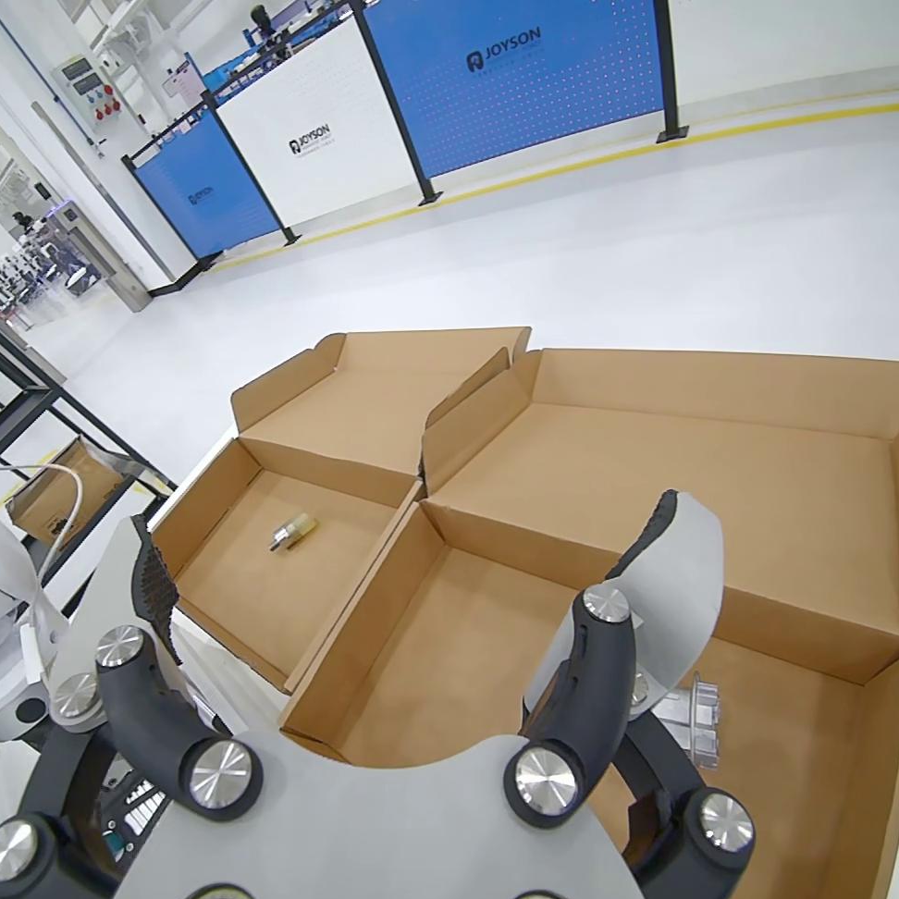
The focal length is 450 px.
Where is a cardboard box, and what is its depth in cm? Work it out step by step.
Pixel: (329, 432)
Edges: (205, 628), (403, 333)
Span in the image = sqrt((403 - 205)^2 + (628 - 333)^2) = 355 px
Real span: about 45.5 cm
Distance = focal length * real span / span in the image = 450 * 45.5 / 355 = 57.7 cm
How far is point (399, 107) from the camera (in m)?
2.690
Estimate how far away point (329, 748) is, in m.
0.344
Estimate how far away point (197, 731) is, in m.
0.063
